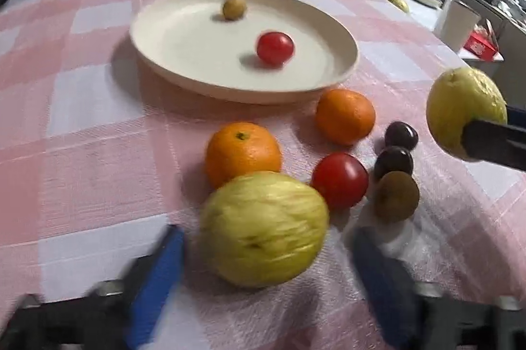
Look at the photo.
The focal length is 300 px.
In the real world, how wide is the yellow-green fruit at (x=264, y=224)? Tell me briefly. The yellow-green fruit at (x=264, y=224) has a width of 48 millimeters.
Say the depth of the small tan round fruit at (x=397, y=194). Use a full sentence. From where the picture was taken, the small tan round fruit at (x=397, y=194) is about 148 millimeters away.
